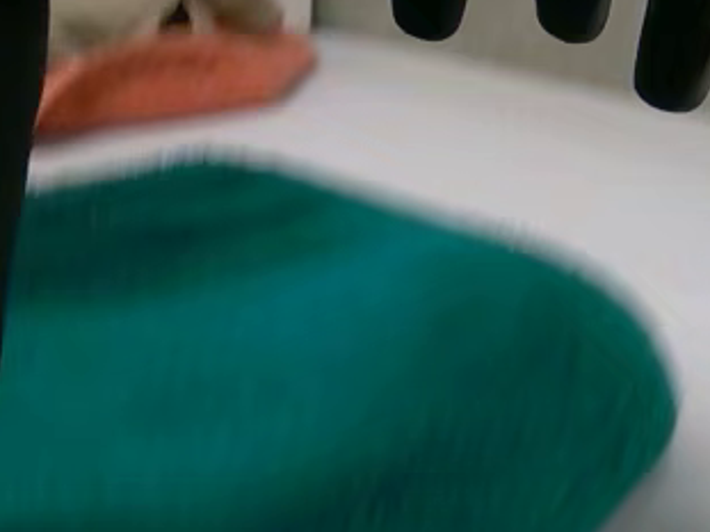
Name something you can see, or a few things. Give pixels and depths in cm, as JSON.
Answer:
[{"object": "orange cloth", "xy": [163, 78], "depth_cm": 51.9}]

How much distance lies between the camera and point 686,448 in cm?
23.6

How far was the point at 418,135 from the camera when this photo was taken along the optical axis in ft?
1.729

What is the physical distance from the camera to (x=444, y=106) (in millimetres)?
606

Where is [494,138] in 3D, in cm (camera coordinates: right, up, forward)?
(8.2, 7.4, 53.4)

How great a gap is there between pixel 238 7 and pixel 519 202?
1.186 feet

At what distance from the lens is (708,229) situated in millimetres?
401

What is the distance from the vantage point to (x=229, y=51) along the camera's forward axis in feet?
1.831

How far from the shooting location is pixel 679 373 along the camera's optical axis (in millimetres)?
274

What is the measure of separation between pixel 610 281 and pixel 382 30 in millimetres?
602

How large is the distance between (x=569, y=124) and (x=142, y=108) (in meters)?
0.264

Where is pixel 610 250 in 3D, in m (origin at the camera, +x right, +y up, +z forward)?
(0.106, 0.006, 0.369)

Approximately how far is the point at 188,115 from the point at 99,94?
0.057 metres

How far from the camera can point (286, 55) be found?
0.607m

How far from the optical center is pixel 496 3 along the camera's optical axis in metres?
0.791
